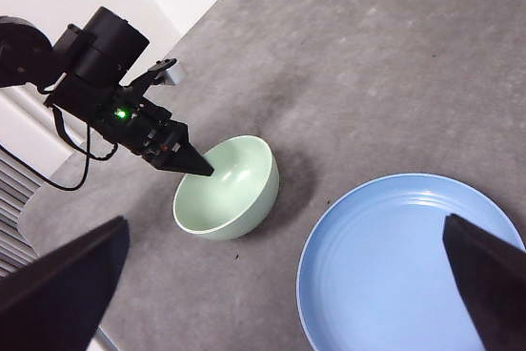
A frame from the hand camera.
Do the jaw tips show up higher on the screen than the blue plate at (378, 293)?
yes

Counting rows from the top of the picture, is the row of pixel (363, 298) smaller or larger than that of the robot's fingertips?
larger

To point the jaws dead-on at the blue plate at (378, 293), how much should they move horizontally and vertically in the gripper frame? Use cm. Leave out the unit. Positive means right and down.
(8.4, 21.1)

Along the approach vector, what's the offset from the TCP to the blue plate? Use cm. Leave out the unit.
20.5

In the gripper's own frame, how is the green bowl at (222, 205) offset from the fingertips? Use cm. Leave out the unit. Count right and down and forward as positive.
(-7.9, 21.6, 36.1)

